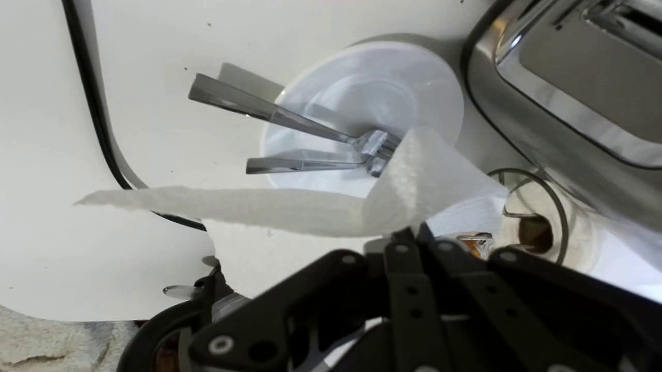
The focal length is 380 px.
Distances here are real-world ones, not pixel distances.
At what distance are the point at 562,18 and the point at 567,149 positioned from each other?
81 mm

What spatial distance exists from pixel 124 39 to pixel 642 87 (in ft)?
0.95

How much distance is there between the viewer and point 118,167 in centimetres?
29.0

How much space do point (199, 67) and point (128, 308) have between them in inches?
12.33

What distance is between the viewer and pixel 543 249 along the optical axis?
1.330 feet

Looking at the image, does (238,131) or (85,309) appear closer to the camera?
(238,131)

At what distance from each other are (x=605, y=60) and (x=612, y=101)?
0.074 feet

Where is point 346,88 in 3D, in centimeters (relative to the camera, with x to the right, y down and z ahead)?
(1.0, -7.3, 28.0)

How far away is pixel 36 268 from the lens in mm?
346

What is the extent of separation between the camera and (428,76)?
0.29 metres

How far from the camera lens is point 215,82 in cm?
24.1

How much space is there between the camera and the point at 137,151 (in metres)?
0.28

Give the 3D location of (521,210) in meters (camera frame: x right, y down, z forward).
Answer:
(0.210, 0.025, 0.423)

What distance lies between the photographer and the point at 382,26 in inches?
10.23

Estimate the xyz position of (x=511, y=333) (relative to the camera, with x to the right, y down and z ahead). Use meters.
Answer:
(0.038, 0.031, 0.081)

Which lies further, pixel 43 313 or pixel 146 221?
pixel 43 313

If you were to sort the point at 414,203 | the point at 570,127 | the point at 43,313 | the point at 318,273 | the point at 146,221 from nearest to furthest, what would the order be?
the point at 318,273, the point at 414,203, the point at 570,127, the point at 146,221, the point at 43,313

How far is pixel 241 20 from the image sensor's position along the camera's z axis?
0.23 meters

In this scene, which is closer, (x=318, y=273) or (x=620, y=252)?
(x=318, y=273)

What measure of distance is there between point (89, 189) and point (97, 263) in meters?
0.10

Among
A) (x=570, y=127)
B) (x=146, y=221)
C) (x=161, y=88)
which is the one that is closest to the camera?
(x=570, y=127)

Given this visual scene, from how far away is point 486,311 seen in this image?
3.51 inches

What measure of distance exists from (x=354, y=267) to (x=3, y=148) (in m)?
0.27
